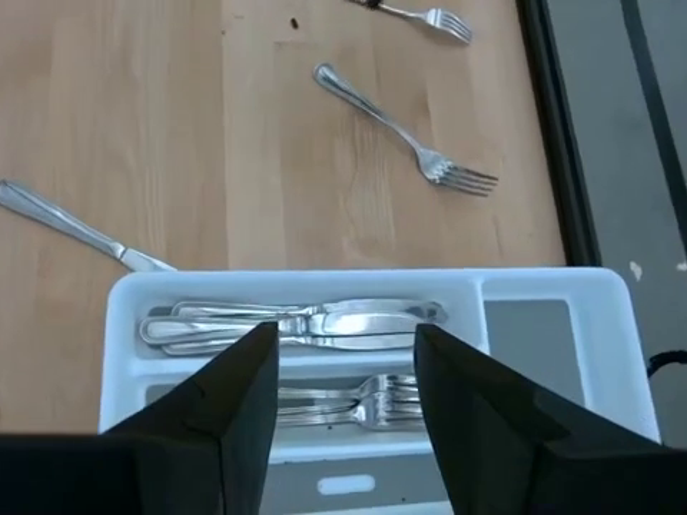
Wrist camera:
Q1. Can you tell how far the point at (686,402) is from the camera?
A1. Roughly 140.7 cm

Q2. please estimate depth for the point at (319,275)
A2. Roughly 33.1 cm

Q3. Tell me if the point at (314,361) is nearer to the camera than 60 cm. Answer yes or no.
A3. Yes

